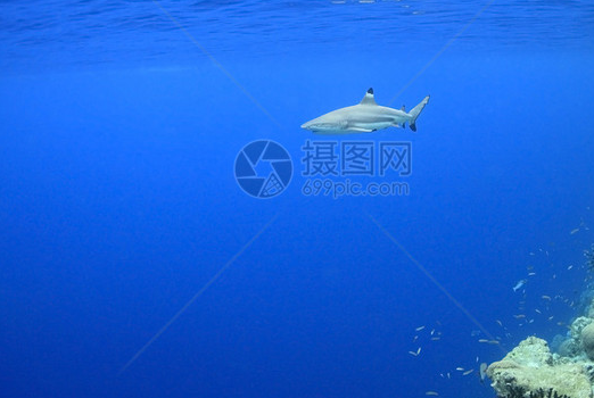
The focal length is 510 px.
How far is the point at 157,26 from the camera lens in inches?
1072

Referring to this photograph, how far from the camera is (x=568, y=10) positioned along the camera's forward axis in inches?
998

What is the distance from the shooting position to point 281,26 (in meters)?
28.8

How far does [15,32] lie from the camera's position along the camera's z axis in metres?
25.6

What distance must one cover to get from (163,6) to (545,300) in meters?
22.8

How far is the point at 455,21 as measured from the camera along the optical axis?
2795 cm

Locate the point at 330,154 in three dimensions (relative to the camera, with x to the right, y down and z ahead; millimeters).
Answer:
(960, -1288, 14356)

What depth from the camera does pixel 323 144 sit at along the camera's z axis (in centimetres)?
1444

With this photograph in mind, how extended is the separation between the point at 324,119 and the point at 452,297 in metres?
28.2

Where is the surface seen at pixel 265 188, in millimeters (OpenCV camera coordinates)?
(-897, -352, 15230)

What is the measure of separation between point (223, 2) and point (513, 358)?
17.8 m

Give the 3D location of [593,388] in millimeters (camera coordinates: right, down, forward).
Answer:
(4116, 2611, 7095)

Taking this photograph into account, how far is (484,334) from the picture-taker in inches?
1140

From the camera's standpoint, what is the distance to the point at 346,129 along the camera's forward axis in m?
11.6

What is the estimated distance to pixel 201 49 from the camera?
37.7 metres
